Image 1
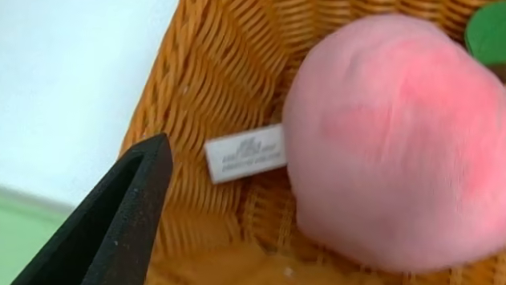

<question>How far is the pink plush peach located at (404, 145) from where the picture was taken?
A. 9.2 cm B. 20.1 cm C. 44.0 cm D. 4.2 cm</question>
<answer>B.</answer>
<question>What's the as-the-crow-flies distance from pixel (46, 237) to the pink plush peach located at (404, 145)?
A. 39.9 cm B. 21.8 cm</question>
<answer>B.</answer>
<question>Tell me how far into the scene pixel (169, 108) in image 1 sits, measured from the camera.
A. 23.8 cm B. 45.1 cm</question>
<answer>A.</answer>
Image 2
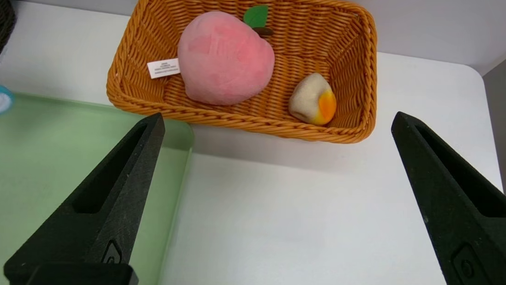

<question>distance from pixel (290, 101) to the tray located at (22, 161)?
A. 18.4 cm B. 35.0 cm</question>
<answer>B.</answer>
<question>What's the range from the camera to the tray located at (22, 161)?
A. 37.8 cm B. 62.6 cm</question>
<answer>A.</answer>
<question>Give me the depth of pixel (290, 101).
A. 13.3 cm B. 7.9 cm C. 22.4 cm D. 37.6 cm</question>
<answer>D.</answer>
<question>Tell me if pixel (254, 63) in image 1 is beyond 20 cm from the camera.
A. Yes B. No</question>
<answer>A.</answer>
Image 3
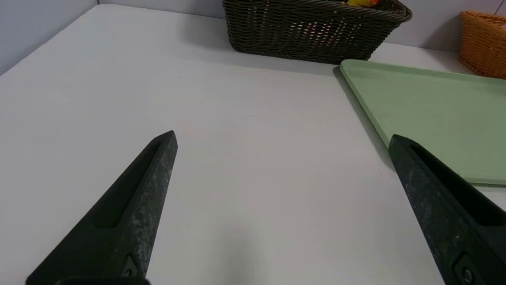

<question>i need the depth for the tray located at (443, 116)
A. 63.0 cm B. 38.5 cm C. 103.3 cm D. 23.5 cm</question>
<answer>B.</answer>
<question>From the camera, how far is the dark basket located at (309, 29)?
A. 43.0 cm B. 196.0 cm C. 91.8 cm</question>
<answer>A.</answer>
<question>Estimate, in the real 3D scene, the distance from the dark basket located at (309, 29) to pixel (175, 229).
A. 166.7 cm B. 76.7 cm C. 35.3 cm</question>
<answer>C.</answer>
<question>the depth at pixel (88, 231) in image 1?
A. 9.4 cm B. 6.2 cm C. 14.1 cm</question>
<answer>A.</answer>
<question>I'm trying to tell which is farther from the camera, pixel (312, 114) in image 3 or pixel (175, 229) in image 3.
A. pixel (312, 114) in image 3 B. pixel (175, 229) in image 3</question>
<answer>A.</answer>
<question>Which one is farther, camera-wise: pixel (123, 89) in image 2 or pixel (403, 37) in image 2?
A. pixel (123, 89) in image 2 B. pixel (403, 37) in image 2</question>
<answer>B.</answer>
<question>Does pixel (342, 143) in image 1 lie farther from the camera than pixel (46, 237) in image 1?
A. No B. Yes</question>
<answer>A.</answer>
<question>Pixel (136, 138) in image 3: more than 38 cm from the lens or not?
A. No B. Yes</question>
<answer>A.</answer>
